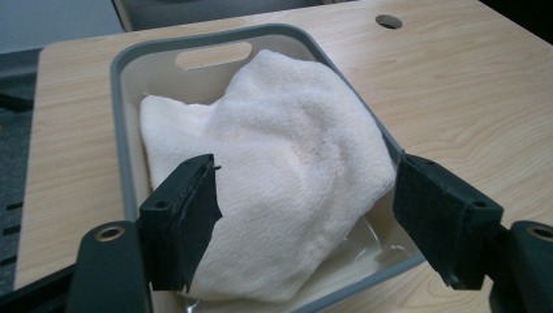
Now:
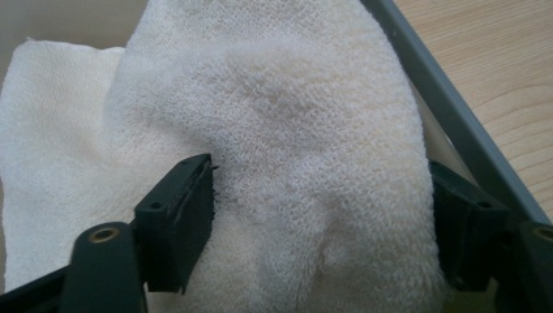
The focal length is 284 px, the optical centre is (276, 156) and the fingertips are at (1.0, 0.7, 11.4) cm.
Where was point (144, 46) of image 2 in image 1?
[239, 96]
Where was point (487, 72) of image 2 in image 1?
[407, 132]
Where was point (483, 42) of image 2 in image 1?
[404, 116]
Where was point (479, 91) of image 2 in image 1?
[404, 141]
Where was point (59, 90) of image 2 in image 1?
[173, 119]
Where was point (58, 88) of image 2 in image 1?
[172, 118]
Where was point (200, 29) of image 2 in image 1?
[272, 89]
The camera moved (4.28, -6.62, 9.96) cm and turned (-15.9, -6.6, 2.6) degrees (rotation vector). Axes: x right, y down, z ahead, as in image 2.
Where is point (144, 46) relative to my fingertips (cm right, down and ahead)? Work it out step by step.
Match in image 1: (239, 96)
Lens distortion: small
With the camera's turn undone = (239, 96) rotated by (15.9, 6.6, -2.6) degrees = (265, 8)
Disparity in x = 265 - 144 = 121 px
Pixels from centre = 265 - 276 = -11 px
Depth = (focal length × move right - pixels from centre × move ahead) / disparity = (284 × 4.28 - (-11) × 9.96) / 121 = (1215.52 - (-109.56)) / 121 = 1325.08 / 121 = 11.0 cm
Right of the camera = (x - centre x) × depth / focal length = (144 - 276) × 11.0 / 284 = -5.1 cm
Down from the camera = (y - centre y) × depth / focal length = (46 - 156) × 11.0 / 284 = -4.3 cm
From the fingertips = (right, down, depth) - fingertips = (-5.1, -4.3, 11.0) - (1.0, 0.7, 11.4) = (-6.1, -5.0, -0.4) cm
If I closed now, would that point be between the fingertips? no
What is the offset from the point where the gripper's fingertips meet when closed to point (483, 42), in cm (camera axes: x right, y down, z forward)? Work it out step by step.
Match in image 1: (404, 116)
Lens distortion: small
With the camera's turn undone = (404, 116) rotated by (15.9, 6.6, -2.6) degrees = (456, 16)
Disparity in x = 456 - 483 = -27 px
Pixels from centre = 456 - 276 = 180 px
Depth = (focal length × move right - pixels from centre × move ahead) / disparity = (284 × 4.28 - 180 × 9.96) / (-27) = (1215.52 - 1792.8) / (-27) = -577.28 / (-27) = 21.4 cm
Right of the camera ≈ 15.7 cm
Down from the camera ≈ -8.7 cm
From the fingertips = (right, down, depth) - fingertips = (15.7, -8.7, 21.4) - (1.0, 0.7, 11.4) = (14.7, -9.4, 10.0) cm
If I closed now, would that point be between the fingertips? no
